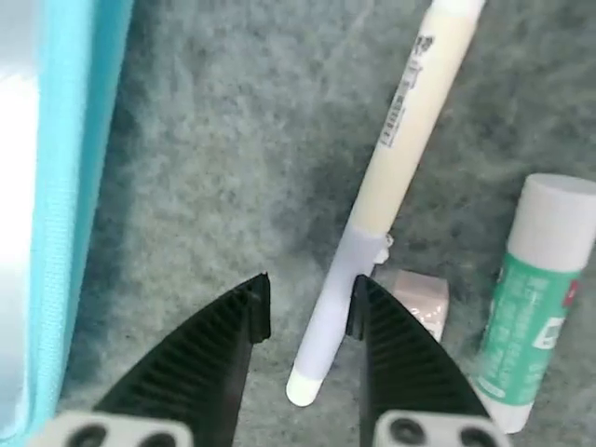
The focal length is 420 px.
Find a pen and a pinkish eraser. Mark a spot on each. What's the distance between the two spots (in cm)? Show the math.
Pen: pixel (400, 140), depth ≈ 10.6 cm
Pinkish eraser: pixel (414, 298), depth ≈ 12.0 cm
Difference in the image plane ≈ 4.3 cm
Depth difference = 12.0 − 10.6 = 1.4 cm
Distance = √(difference in the image plane² + depth difference²) = √(4.3² + 1.4²) = 4.5 cm
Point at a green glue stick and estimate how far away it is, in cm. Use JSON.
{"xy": [526, 298], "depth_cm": 11.6}
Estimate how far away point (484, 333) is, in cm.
13.3
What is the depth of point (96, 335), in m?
0.145
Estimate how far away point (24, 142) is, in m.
0.119
